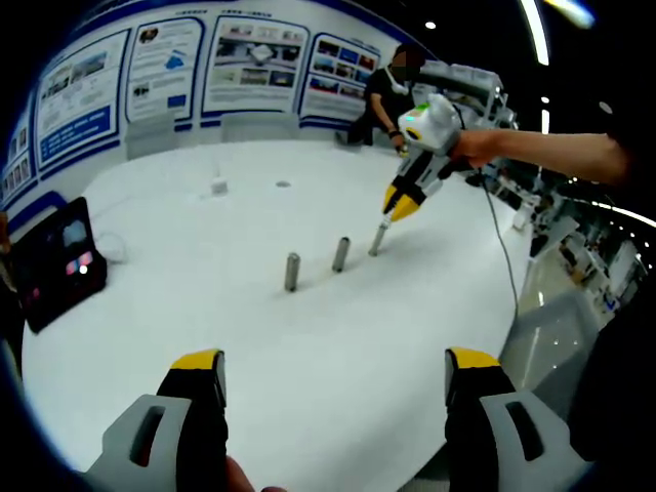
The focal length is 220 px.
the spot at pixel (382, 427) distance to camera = 0.157 m
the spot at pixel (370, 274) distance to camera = 0.334 m
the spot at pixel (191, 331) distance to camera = 0.196 m
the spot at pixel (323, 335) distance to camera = 0.236 m
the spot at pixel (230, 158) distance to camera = 0.661 m
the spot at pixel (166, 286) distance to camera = 0.230 m
